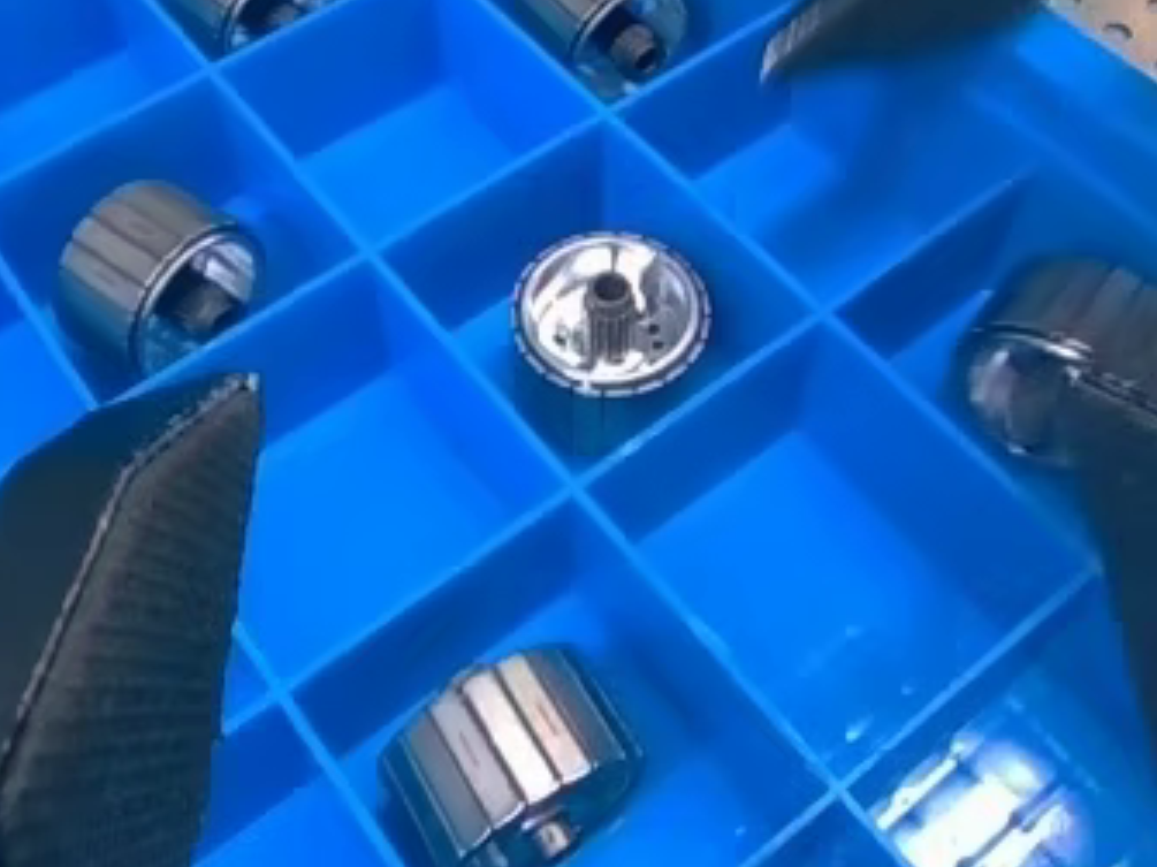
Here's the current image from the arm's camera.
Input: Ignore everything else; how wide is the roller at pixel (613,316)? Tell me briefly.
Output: 1.4 inches, roughly.
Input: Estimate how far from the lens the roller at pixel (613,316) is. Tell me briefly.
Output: Depth: 9.0 inches.
